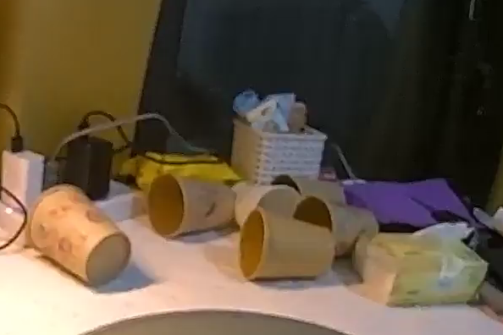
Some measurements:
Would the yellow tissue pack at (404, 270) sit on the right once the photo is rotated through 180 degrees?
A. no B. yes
A
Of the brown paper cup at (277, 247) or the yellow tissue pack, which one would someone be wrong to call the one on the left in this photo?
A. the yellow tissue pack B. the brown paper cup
A
